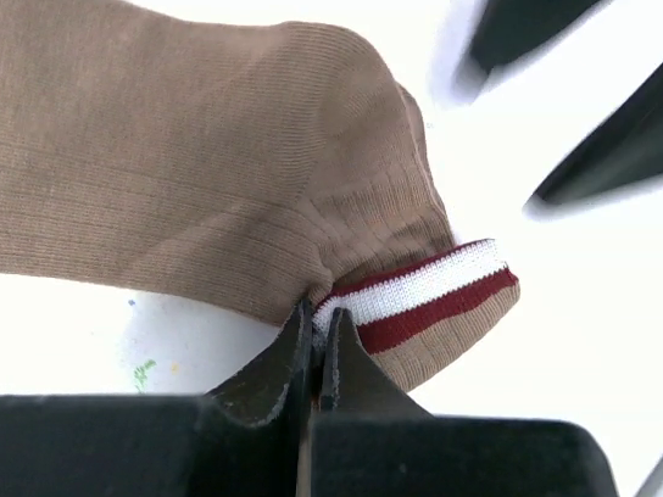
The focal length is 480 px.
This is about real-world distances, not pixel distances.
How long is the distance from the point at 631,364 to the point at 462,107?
0.518ft

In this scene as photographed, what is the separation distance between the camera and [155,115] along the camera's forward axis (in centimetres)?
13.5

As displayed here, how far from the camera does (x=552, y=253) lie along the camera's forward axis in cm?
20.5

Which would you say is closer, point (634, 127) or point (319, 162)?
point (634, 127)

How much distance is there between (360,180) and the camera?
15.4 centimetres

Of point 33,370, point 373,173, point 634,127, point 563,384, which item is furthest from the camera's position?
point 563,384

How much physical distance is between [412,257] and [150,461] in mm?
135

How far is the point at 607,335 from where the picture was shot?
0.222 metres

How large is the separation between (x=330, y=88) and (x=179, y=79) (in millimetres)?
45

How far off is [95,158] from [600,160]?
0.124m

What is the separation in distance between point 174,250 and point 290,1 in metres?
0.087

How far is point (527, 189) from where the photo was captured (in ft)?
0.648

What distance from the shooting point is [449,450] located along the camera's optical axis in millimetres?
32

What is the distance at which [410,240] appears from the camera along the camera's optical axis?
15.9cm

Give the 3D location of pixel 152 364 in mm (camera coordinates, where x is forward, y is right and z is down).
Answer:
(141, -53, 34)

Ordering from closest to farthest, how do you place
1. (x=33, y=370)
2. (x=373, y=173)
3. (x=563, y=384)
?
(x=33, y=370) < (x=373, y=173) < (x=563, y=384)

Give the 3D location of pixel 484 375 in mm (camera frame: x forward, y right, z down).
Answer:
(192, 63, 52)

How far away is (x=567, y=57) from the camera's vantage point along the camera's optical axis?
204mm

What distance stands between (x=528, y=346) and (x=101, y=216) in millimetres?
171

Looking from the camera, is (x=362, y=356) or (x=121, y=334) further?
(x=121, y=334)

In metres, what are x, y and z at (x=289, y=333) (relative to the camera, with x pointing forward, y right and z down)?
(0.118, -0.010, 0.021)

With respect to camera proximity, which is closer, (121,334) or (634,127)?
(634,127)

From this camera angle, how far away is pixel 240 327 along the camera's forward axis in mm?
151
